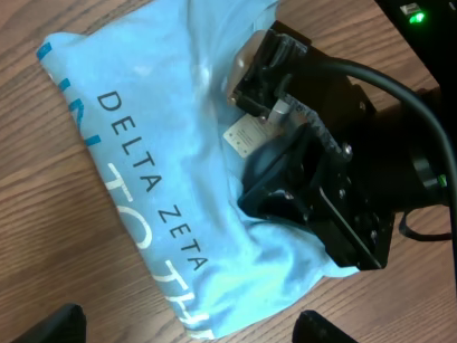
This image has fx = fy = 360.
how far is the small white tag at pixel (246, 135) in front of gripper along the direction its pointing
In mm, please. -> Roughly 200mm
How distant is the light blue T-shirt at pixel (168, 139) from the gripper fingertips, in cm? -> Roughly 18.6cm
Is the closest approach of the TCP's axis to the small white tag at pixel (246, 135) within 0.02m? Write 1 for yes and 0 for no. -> 0
